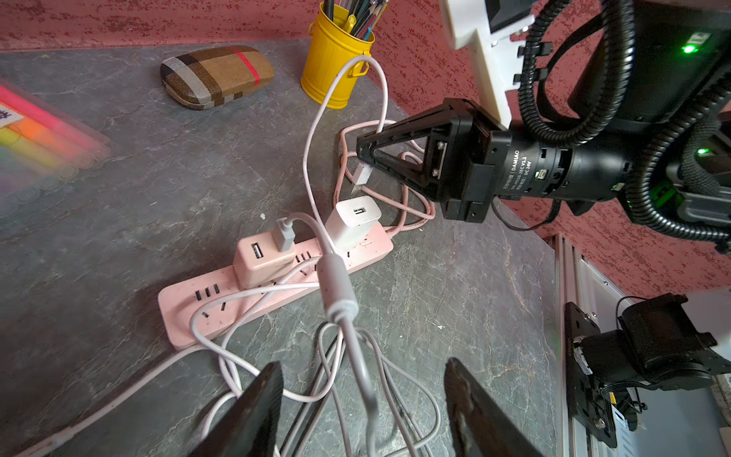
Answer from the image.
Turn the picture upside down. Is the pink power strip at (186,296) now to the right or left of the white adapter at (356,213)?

Right.

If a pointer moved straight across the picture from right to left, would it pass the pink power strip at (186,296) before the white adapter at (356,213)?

No.

